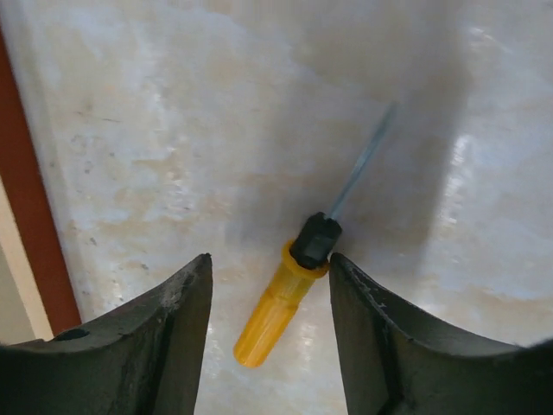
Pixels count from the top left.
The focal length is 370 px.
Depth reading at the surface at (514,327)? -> Around 14.1 centimetres.
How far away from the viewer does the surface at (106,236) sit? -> Around 18.3 centimetres.
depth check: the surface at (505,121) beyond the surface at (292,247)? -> No.
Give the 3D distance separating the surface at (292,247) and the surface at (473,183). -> Around 6.8 centimetres.
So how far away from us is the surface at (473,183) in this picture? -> Around 12.1 centimetres.
